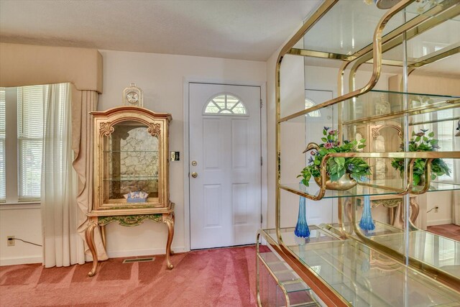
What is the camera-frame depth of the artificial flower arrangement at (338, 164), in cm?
103.3
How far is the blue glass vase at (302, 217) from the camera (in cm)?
134.4
